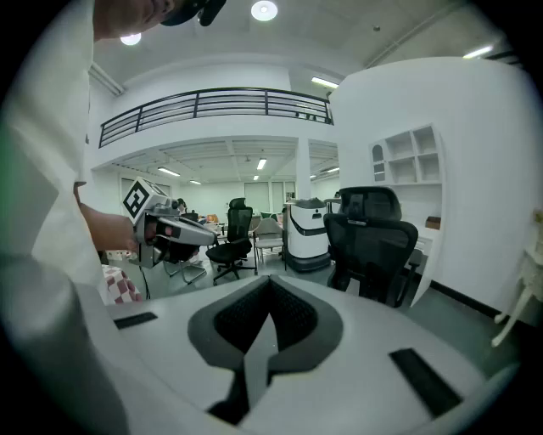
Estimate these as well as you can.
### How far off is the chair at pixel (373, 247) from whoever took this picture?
Looks like 0.52 metres.

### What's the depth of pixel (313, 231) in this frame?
Roughly 1.79 metres.

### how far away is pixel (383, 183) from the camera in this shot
Roughly 1.44 metres from the viewpoint.

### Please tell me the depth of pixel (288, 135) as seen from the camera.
Close to 2.44 metres.

